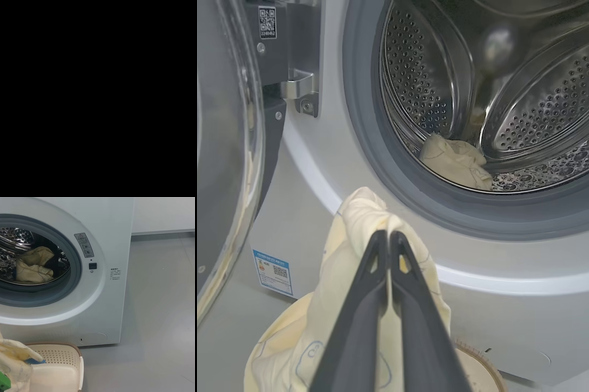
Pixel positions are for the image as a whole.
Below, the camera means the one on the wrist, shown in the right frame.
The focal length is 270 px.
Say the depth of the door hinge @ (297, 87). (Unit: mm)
Roughly 224 mm from the viewpoint.
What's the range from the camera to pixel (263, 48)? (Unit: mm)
Around 191 mm.
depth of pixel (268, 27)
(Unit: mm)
Approximately 187 mm.
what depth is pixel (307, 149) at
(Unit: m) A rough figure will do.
Approximately 0.29 m.
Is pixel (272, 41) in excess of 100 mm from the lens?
yes
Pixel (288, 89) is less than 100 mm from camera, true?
no
